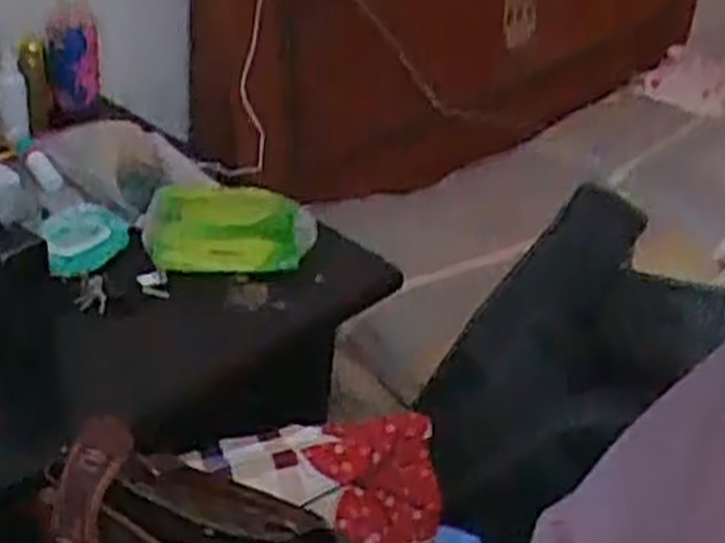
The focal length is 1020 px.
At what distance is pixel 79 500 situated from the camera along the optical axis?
2.412ft

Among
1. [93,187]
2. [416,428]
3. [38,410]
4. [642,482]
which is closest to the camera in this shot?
[642,482]

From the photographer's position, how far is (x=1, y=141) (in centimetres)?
159.4

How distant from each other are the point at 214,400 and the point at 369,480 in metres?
0.370

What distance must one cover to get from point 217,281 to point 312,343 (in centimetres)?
16.0

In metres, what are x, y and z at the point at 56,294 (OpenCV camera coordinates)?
(-0.365, 0.027, 1.188)

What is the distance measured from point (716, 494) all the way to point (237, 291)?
3.378ft

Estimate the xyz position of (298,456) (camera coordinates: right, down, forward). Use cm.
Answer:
(-6.8, 19.4, 105.9)

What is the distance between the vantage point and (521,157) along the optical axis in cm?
291.0

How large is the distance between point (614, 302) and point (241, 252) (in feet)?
1.549

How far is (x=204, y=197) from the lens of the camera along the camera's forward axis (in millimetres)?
1439

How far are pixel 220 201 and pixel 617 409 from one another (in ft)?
1.929

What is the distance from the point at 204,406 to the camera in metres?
1.411

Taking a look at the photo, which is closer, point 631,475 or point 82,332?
point 631,475

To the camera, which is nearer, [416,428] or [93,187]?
[416,428]

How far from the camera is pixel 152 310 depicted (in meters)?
1.260

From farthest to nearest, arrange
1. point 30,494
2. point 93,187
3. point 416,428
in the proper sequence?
point 93,187, point 416,428, point 30,494

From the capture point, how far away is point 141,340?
1.291 metres

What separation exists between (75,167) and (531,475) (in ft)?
2.530

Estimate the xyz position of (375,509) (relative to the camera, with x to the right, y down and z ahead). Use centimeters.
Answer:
(1.3, 24.8, 105.2)

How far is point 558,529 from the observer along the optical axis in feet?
1.487

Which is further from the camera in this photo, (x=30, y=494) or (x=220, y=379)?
(x=220, y=379)

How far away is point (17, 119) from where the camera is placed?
59.62 inches
